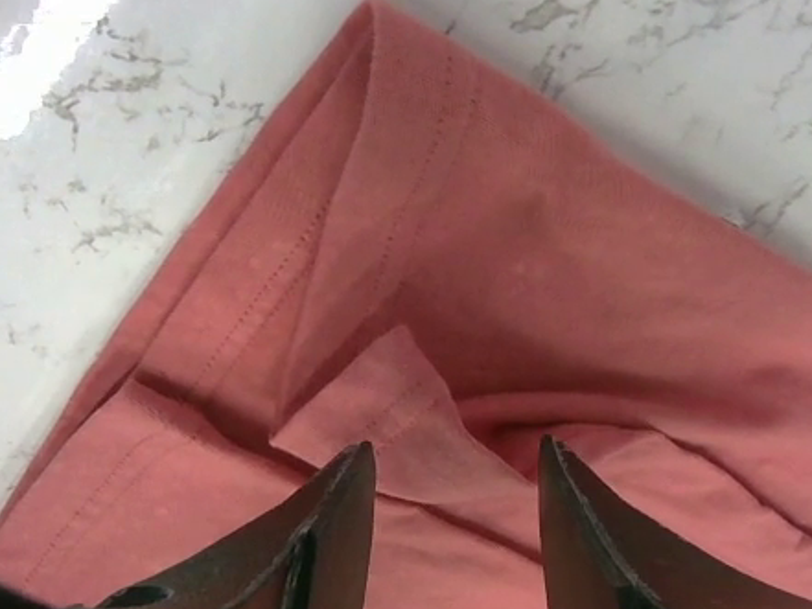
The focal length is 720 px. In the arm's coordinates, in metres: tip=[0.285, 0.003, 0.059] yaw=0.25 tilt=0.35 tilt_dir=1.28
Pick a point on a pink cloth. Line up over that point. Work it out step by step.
Pink cloth: pixel (426, 271)
Spot straight below the gripper: (435, 403)
Gap right in the picture ≈ 0.003 m
Gap up in the picture ≈ 0.022 m
Picture right, in the arm's axes = (cos(yaw), sin(yaw)) = (cos(0.25), sin(0.25)) = (0.969, 0.247)
Picture up, in the arm's axes = (-sin(yaw), cos(yaw)) = (-0.247, 0.969)
Move = gap right * picture right + gap up * picture up = 0.003 * (0.969, 0.247) + 0.022 * (-0.247, 0.969) = (-0.003, 0.022) m
Goal = tip + move = (0.285, 0.003) + (-0.003, 0.022) = (0.282, 0.025) m
Distance to move = sqrt((-0.003)^2 + 0.022^2) = 0.022 m
Lined up already (within 0.02 m)? 0.022 >= 0.02, so no
